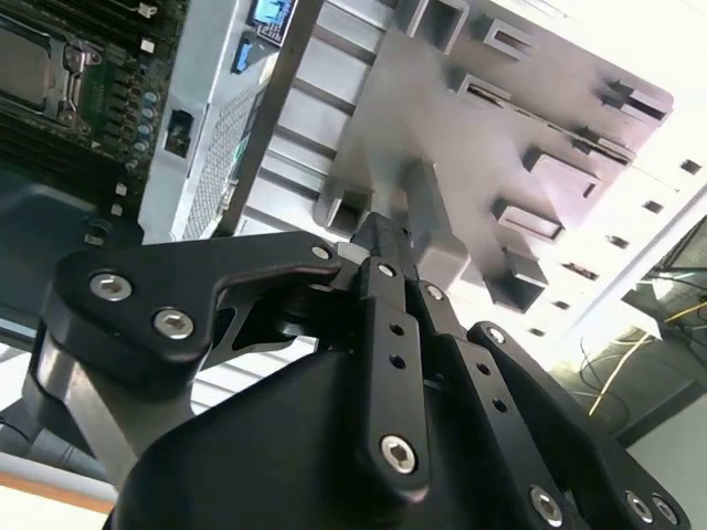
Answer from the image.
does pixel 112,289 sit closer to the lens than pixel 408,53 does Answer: yes
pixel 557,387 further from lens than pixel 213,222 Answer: no
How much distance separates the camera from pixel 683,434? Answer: approx. 155.7 cm
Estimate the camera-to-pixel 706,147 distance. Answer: approx. 34.4 cm
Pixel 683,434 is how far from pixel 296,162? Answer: approx. 185.8 cm
